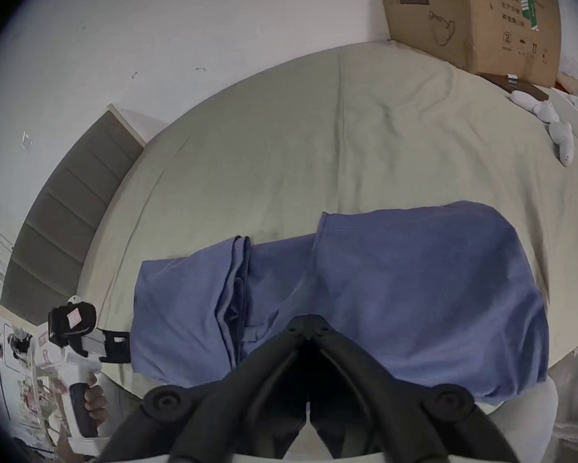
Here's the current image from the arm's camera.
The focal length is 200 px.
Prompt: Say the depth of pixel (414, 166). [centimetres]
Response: 20.8 centimetres

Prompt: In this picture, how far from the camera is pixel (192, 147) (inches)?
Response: 19.9 inches

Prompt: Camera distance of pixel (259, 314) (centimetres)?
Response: 18.3 centimetres

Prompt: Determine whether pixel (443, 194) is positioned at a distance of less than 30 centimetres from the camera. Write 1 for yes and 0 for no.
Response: 1

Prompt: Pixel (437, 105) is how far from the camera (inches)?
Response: 9.7 inches

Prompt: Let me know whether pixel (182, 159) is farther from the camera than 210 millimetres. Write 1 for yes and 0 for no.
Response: 1

